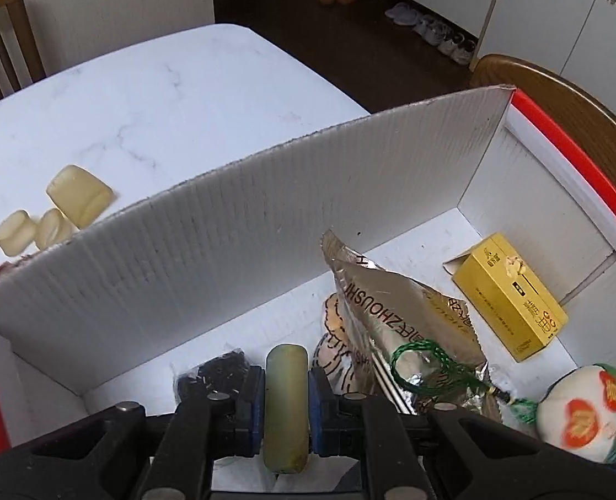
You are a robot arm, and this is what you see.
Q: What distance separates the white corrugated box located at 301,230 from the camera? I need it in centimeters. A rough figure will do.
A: 20 centimeters.
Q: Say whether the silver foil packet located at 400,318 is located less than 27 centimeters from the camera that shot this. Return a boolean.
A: True
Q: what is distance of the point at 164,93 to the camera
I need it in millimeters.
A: 337 millimeters.
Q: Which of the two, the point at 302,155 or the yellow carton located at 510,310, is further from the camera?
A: The yellow carton located at 510,310.
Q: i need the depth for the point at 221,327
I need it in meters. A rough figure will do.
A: 0.22 meters.
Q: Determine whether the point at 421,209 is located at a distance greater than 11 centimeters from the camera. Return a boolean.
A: True
